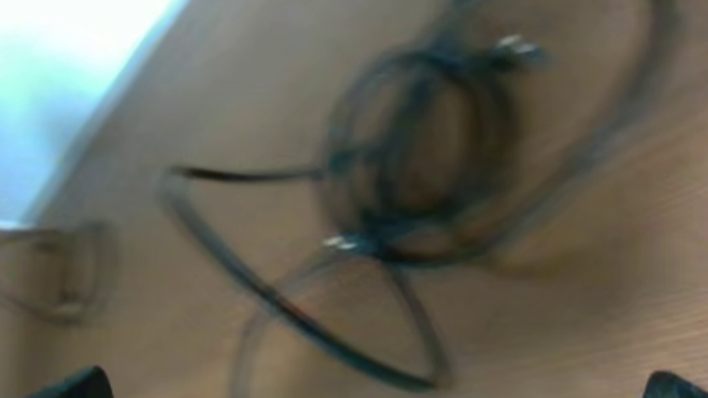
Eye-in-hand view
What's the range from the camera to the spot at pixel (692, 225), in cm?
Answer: Around 19.3 centimetres.
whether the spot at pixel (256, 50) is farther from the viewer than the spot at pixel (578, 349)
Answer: Yes.
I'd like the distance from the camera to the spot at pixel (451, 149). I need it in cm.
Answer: Around 28.6 centimetres.
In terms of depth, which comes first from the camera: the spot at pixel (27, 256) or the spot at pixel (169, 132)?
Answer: The spot at pixel (169, 132).
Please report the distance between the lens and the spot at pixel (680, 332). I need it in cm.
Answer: Around 19.0 centimetres.
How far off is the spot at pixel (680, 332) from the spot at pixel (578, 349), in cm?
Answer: Around 4.1 centimetres.
